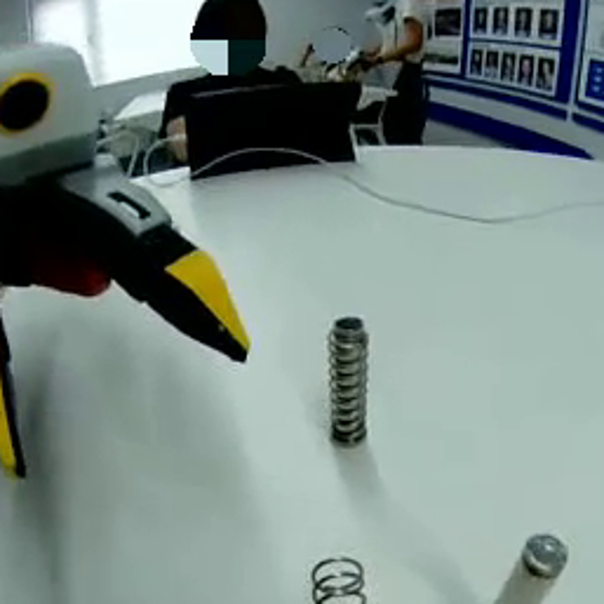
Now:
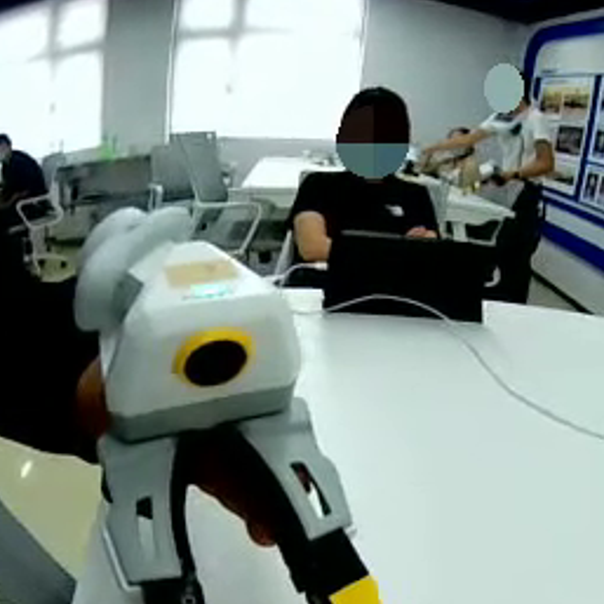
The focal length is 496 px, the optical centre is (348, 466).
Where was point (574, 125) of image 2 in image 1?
[451, 7]
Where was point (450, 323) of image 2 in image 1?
[325, 164]
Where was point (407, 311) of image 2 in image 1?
[278, 161]
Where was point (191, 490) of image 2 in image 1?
[56, 330]
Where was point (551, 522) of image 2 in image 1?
[444, 283]
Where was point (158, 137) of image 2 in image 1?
hidden
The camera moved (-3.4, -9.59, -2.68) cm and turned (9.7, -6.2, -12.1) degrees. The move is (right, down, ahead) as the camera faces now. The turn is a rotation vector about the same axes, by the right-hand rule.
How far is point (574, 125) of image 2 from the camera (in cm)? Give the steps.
In image 1: (451, 7)
Lens distortion: too large to triangulate
Estimated depth ≈ 285.0 cm
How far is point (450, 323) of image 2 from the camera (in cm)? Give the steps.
In image 1: (325, 164)
Lens distortion: too large to triangulate
Estimated depth ≈ 66.4 cm
